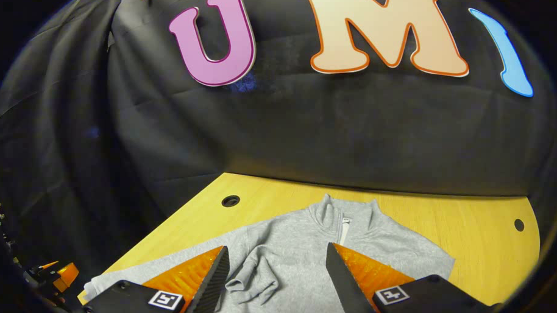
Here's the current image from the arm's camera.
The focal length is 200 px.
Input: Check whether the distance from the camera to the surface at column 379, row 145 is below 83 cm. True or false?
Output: true
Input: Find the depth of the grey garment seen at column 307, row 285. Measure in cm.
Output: about 26.0 cm
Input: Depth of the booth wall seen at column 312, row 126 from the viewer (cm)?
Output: about 45.9 cm
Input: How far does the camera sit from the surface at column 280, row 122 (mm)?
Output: about 484 mm
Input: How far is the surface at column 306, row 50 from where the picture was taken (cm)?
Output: about 36.2 cm
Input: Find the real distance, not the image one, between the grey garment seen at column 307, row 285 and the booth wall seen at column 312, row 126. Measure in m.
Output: about 0.384 m
